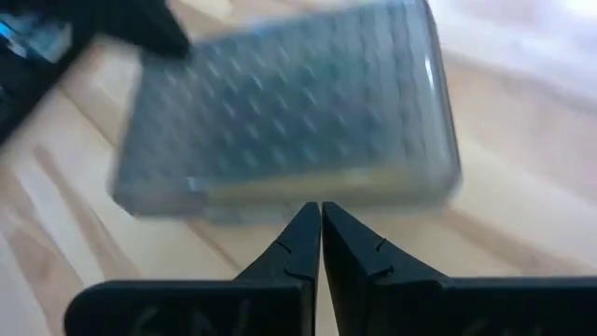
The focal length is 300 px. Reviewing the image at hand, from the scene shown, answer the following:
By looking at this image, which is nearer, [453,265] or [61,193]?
[453,265]

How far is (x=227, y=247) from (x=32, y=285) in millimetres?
195

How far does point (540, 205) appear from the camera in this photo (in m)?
0.169

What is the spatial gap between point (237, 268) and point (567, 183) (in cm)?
21.0

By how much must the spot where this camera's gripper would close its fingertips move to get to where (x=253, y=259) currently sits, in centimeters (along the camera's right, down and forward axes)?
(-4.2, 4.5, 10.3)

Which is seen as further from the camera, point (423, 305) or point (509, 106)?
point (509, 106)

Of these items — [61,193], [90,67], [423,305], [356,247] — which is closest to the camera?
[423,305]

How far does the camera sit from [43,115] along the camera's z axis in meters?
0.341

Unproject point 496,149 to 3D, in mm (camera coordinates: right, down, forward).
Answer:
(123, -12, 186)

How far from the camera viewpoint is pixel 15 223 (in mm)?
297

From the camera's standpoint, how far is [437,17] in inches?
8.97

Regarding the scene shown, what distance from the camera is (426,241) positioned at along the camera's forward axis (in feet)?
0.596

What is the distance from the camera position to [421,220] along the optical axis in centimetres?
18.6

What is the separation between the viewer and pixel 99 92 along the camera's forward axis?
32.3 cm

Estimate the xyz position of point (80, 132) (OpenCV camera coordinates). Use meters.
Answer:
(-0.227, -0.039, 0.312)

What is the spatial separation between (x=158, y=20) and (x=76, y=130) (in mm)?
279

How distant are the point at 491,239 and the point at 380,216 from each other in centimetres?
6.3

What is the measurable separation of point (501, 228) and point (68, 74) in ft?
1.478

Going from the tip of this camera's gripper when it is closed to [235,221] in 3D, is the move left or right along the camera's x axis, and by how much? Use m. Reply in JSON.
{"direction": "left", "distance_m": 0.057}

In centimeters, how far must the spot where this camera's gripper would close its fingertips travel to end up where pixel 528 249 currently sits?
13.1

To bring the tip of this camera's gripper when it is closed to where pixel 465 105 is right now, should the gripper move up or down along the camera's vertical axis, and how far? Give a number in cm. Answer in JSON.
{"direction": "up", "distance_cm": 6.1}

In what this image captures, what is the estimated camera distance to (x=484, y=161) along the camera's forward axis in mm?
185

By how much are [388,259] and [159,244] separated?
22.2 cm

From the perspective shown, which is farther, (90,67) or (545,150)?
(90,67)

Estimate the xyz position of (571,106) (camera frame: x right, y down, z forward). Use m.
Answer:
(0.165, -0.038, 0.180)

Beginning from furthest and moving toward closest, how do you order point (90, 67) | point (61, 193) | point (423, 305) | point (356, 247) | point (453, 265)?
point (90, 67), point (61, 193), point (453, 265), point (356, 247), point (423, 305)

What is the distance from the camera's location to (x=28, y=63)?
1.130ft
